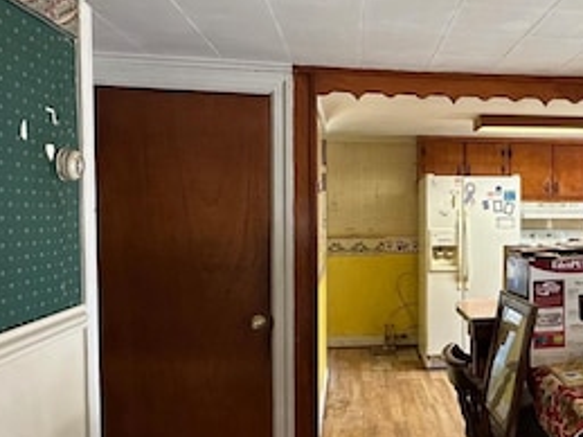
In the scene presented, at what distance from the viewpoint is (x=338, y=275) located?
600cm

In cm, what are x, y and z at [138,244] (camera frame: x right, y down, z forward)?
(-64, 12, 304)

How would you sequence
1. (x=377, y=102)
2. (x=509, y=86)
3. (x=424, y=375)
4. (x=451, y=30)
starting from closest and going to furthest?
(x=451, y=30)
(x=509, y=86)
(x=377, y=102)
(x=424, y=375)

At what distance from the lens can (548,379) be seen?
213 centimetres

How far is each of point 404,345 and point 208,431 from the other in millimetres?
3264

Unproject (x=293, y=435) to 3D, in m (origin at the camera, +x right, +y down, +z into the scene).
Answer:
(0.04, 1.05, 2.98)

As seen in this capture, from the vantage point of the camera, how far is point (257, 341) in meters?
3.00

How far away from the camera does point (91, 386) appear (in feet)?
6.65

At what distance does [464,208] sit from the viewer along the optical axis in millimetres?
5040

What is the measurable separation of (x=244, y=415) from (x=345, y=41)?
5.84 feet

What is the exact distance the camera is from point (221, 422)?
3.02 m

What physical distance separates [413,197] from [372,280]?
924mm

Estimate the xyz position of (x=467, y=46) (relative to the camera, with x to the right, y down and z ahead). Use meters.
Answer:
(0.75, -0.73, 2.46)

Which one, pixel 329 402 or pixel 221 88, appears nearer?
pixel 221 88

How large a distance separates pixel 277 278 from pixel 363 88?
1016 mm

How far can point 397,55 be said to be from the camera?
2.70 metres

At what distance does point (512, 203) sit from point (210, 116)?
3.05 metres

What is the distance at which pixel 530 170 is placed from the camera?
5312mm

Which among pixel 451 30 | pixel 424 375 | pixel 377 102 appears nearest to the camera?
pixel 451 30

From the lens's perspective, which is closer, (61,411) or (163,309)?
(61,411)

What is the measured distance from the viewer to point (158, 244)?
3031 mm

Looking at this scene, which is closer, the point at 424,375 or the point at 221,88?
the point at 221,88

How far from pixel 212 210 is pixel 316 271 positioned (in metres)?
0.55
